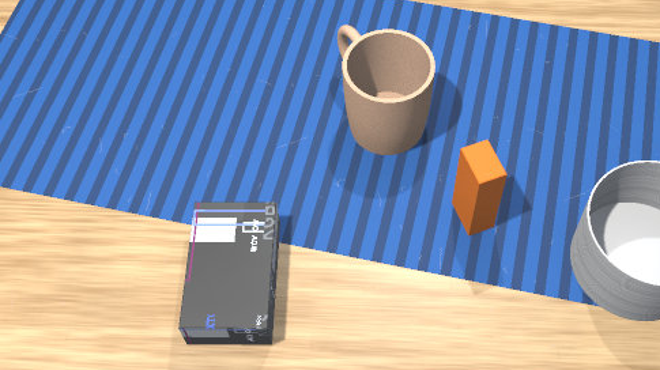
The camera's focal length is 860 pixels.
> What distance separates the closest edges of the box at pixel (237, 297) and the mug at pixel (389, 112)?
10.5 cm
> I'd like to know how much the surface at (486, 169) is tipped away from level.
0°
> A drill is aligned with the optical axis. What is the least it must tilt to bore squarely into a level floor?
31°
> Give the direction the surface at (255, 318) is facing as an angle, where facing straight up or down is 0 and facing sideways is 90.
0°
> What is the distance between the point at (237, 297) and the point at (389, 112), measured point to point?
20.2 cm
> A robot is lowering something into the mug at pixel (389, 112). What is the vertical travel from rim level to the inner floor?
8.3 cm
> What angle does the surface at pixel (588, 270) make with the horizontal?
89°
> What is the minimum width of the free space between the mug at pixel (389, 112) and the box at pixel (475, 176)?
6.4 cm
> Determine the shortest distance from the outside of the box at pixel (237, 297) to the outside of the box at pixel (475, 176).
15.6 cm
